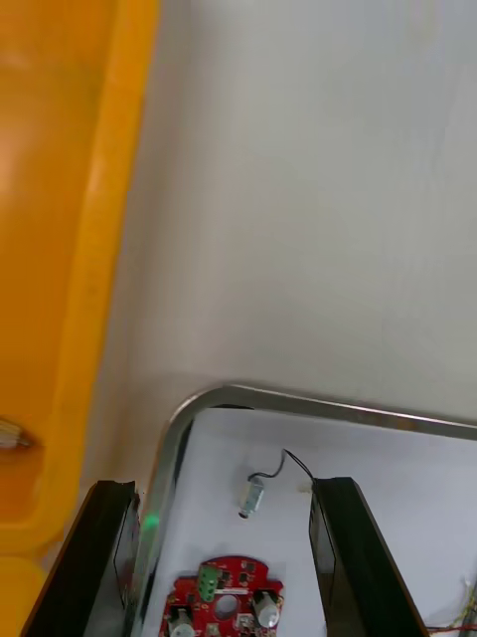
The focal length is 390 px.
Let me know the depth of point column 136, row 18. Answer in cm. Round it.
Around 16cm.

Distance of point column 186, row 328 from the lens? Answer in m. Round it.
Around 0.25m.

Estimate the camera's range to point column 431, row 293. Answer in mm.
Around 293mm.

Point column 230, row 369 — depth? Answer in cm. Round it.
Around 26cm.

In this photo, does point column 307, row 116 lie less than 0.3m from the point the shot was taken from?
Yes.

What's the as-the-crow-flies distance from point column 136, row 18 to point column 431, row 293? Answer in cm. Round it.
Around 26cm.

